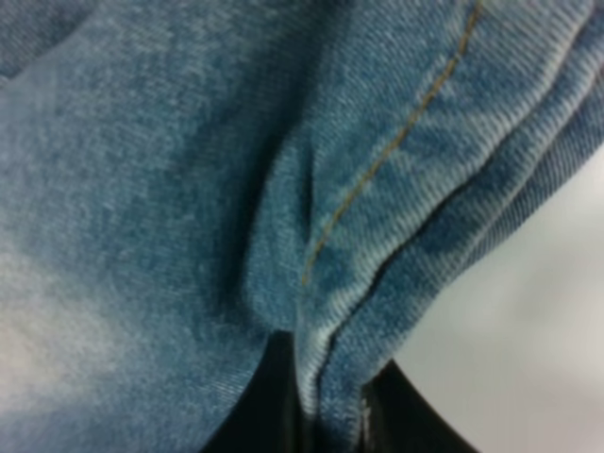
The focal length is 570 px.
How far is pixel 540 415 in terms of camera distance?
232 mm

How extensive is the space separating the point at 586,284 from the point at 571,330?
0.019 meters

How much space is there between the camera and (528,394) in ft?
0.745

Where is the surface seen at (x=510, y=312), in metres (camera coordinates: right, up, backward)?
(0.076, -0.031, -0.213)

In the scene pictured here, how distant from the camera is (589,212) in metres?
0.204

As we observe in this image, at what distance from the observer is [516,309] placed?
8.40 inches

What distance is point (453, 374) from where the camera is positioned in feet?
0.716

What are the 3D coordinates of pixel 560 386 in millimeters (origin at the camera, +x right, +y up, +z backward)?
(100, -62, -228)

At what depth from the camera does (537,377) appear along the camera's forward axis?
0.738 feet

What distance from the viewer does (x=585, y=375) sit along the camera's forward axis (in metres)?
0.228

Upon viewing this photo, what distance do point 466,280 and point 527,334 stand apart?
0.035m

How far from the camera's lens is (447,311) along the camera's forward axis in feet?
0.685

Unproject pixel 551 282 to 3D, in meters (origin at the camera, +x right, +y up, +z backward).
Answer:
(0.090, -0.020, -0.211)

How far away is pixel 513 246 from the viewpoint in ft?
0.673

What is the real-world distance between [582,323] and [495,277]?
1.61 inches
